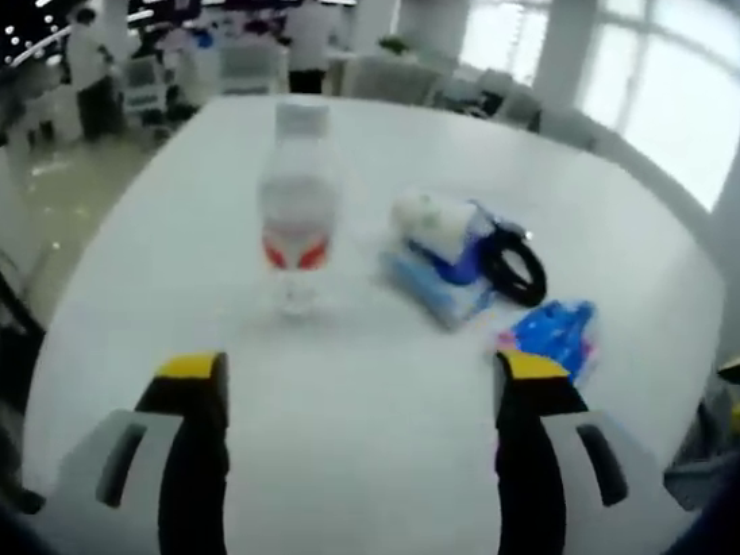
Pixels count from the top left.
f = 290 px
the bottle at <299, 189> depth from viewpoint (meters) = 0.173
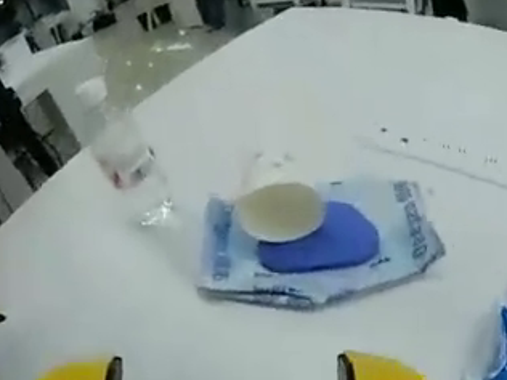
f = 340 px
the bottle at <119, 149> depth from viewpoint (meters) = 0.316
